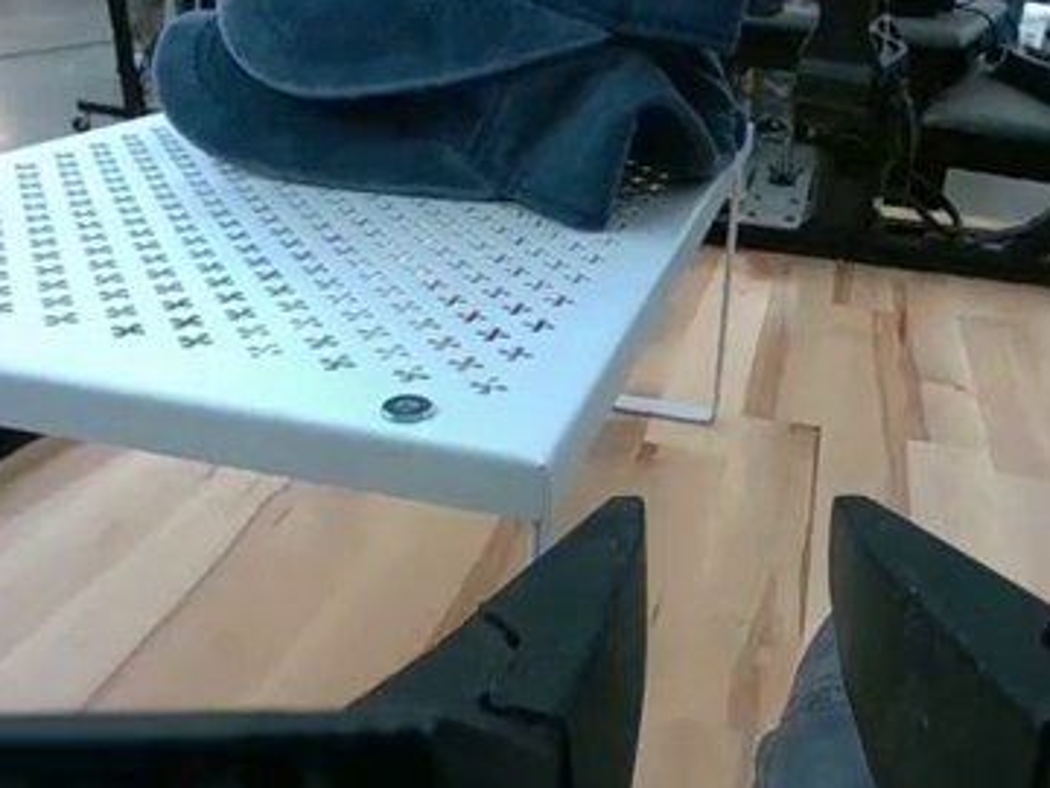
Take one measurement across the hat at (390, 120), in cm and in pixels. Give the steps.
True size ≈ 19.8 cm
Opposite edges: (164, 104), (737, 145)
Apparent size = √((737 - 164)² + (145 - 104)²) = 574 px
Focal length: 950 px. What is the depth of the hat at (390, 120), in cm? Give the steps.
Distance = focal length × true size / apparent size = 950 × 19.8 / 574 = 32.8 cm
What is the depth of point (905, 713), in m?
0.08
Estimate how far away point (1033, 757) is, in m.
0.06
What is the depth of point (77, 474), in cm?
38.0
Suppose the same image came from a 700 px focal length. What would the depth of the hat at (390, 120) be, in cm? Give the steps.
Distance = focal length × true size / apparent size = 700 × 19.8 / 574 = 24.1 cm
